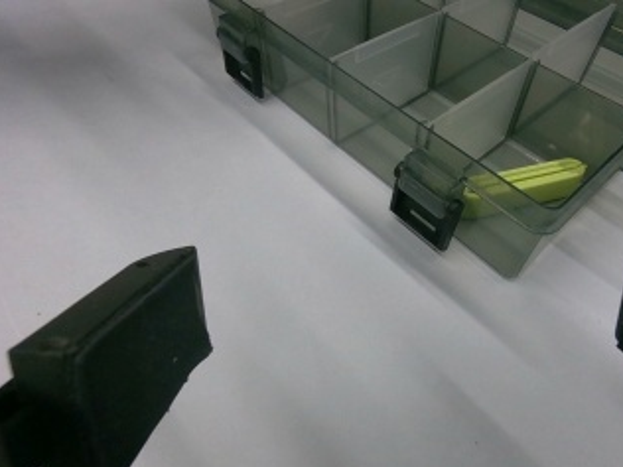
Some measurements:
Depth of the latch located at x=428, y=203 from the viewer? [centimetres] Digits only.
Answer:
14.5
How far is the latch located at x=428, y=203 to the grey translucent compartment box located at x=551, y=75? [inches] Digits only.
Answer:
2.9
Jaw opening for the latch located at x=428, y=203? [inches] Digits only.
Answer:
1.1
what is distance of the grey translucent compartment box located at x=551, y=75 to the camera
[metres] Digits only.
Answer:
0.165
